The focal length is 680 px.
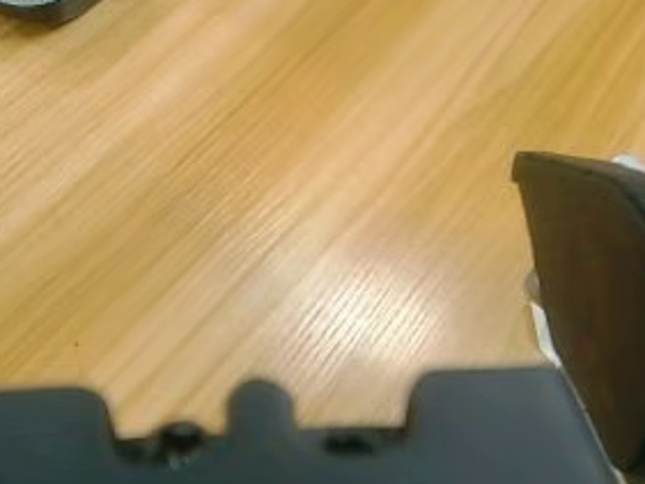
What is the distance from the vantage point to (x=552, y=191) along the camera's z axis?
0.12m

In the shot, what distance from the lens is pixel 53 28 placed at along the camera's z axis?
14.36 inches

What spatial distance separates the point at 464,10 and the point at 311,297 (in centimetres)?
22.1

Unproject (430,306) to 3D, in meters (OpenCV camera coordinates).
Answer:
(0.055, 0.033, 0.359)

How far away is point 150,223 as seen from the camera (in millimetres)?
337

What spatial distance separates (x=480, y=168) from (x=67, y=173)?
0.23 metres

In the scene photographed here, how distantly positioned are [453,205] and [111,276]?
18.8 centimetres

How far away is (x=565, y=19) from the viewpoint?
459 millimetres

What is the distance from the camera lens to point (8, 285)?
0.31 meters

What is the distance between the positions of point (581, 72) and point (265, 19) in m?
0.20

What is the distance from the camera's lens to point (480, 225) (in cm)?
38.5

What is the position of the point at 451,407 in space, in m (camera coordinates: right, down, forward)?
(0.011, 0.014, 0.058)

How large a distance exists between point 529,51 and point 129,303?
11.48 inches

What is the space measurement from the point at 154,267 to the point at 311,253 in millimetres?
80

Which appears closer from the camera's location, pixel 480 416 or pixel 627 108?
pixel 480 416

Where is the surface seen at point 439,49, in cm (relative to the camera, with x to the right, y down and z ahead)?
(7.0, -11.7, 42.6)

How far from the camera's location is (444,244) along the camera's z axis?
375mm

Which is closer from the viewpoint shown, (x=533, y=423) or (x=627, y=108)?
(x=533, y=423)

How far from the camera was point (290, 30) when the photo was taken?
0.40 meters

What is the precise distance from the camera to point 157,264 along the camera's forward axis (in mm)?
330
